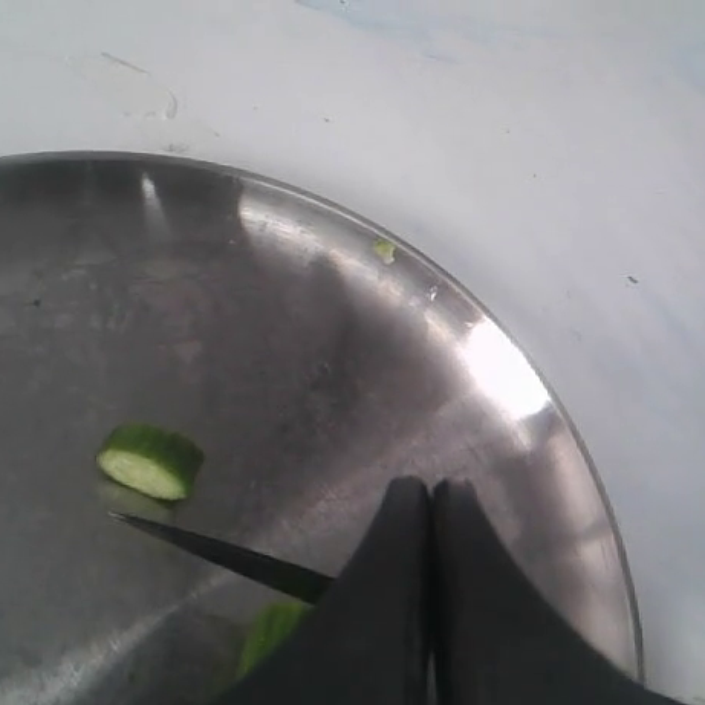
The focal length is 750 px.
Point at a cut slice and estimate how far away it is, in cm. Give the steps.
Location: (150, 464)
Edge pixels: (107, 440), (194, 479)
Size in the image = sqrt((194 - 107)^2 + (479 - 440)^2) = 95 px
Real size: about 2.4 cm
Depth = focal length * real size / size in the image = 750 * 2.4 / 95 = 18.9 cm
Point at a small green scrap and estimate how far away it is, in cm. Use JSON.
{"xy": [386, 250], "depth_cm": 26.9}
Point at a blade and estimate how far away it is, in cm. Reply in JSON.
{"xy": [227, 555], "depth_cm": 21.0}
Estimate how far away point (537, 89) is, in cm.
37.1
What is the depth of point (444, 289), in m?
0.271
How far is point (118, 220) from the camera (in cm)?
24.3
